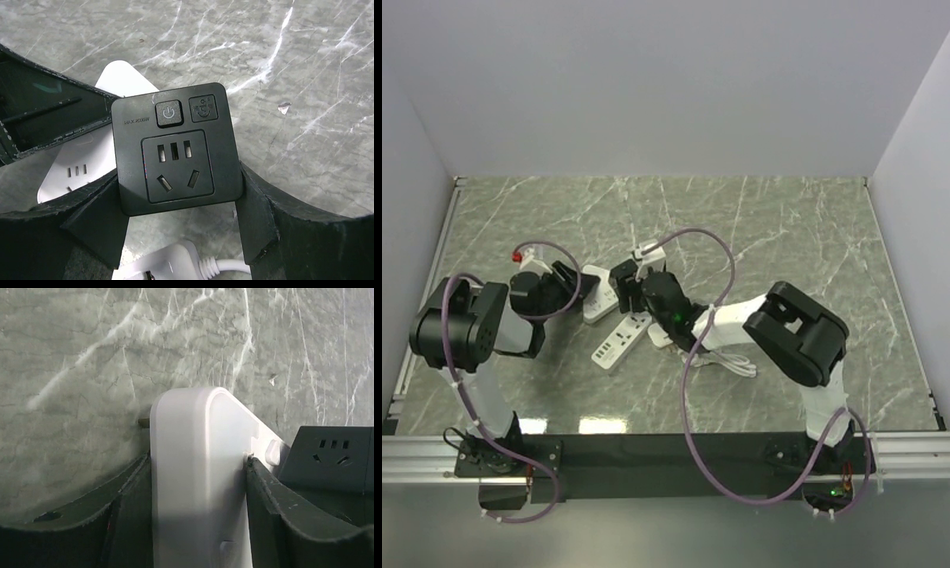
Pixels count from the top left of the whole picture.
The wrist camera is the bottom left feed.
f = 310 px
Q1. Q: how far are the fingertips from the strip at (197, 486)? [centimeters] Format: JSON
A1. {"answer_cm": 2.9}

